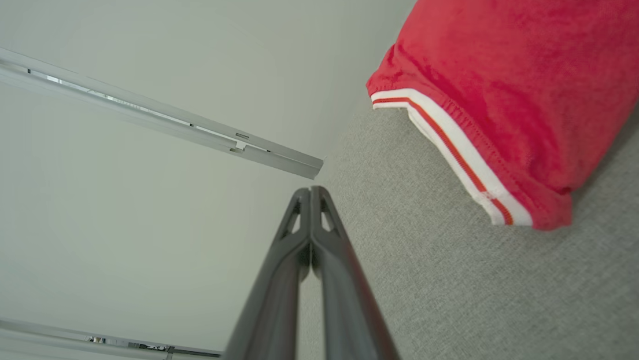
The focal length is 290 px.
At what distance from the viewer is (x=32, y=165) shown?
710 millimetres

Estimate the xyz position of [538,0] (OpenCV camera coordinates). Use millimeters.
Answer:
(104, -85, 134)

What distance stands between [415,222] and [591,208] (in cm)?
11.0

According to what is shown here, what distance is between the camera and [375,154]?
31.3 cm

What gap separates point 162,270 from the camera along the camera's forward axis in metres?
0.983

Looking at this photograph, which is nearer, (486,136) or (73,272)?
(486,136)

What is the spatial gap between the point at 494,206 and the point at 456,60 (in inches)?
3.54

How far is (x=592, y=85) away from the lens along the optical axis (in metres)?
0.122

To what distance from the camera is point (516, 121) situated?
0.467ft

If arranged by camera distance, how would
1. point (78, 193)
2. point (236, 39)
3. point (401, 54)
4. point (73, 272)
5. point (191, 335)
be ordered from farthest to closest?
point (191, 335), point (73, 272), point (78, 193), point (236, 39), point (401, 54)

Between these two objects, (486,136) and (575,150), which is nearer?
(575,150)

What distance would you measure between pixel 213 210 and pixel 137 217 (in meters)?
0.236

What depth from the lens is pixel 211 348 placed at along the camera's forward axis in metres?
1.259

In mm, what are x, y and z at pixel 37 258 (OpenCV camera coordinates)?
(-950, 267, 871)

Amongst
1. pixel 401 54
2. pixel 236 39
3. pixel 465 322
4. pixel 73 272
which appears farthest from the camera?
pixel 73 272

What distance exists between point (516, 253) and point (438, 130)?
0.256 feet

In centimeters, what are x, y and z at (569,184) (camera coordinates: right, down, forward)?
(11.2, 0.2, 13.1)

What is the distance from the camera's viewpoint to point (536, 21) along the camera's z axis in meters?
0.135

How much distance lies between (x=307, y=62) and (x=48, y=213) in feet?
2.939

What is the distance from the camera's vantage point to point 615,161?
13.0cm

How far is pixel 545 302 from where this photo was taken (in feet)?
0.460

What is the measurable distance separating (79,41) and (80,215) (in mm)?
520

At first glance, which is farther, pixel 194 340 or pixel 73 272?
pixel 194 340
